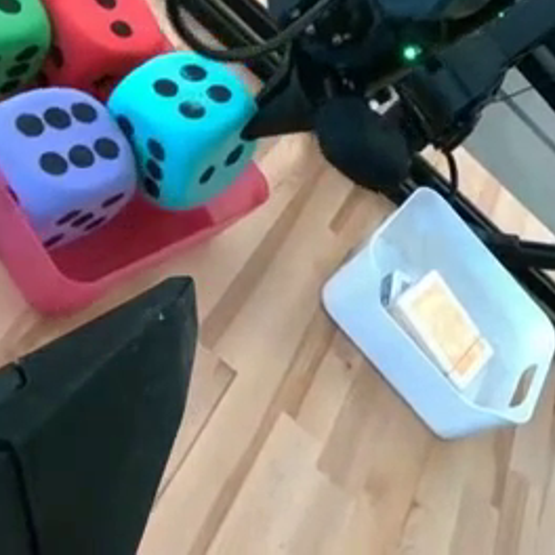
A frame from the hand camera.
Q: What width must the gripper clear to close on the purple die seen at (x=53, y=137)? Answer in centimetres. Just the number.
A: 7.7
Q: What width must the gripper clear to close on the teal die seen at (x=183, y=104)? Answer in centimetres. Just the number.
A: 8.7
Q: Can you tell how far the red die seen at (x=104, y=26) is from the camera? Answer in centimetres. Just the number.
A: 48.9
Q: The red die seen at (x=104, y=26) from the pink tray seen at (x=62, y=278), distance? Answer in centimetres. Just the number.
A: 19.0
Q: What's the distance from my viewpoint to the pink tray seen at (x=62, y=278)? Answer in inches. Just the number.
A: 15.8
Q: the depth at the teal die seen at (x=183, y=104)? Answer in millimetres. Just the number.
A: 445
